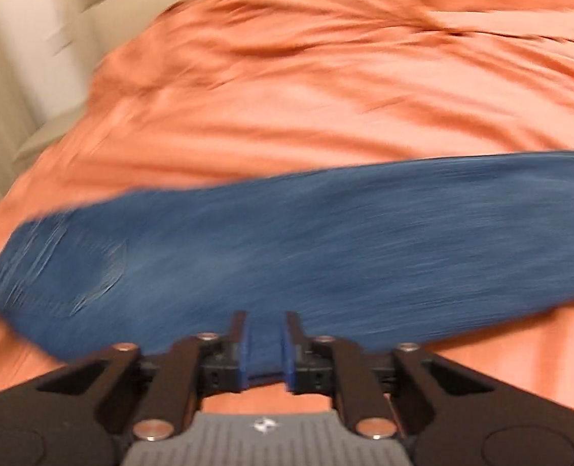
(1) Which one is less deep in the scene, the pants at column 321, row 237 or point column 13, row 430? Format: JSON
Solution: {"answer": "point column 13, row 430"}
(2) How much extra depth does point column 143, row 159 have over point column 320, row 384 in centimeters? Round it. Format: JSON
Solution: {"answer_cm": 49}
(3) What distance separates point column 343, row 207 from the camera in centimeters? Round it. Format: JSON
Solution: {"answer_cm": 40}
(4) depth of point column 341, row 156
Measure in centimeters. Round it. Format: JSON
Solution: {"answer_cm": 47}
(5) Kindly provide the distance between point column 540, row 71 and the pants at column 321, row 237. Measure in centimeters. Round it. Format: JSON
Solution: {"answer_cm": 51}
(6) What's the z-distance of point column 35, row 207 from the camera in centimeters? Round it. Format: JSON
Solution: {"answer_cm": 58}
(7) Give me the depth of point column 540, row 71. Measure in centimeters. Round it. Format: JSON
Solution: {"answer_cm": 51}
